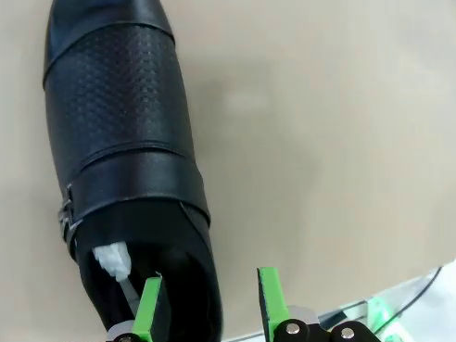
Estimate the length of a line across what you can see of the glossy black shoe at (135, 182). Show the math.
True size ≈ 6.9 cm
Edges: (63, 194), (198, 172)
Size in pixels = √((198 - 63)² + (194 - 172)²) = 137 px
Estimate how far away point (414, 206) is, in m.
0.267
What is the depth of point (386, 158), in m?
0.249
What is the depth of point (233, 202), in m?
0.242
